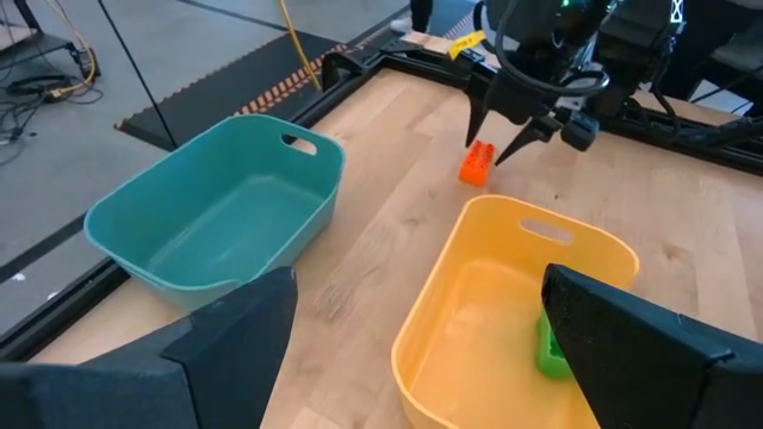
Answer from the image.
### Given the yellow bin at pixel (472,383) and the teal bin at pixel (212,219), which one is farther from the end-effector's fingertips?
teal bin

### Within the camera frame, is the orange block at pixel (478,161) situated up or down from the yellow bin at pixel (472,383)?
up

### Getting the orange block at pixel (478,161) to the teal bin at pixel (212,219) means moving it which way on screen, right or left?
left

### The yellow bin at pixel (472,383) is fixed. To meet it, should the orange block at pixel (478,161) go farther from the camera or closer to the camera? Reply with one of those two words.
closer

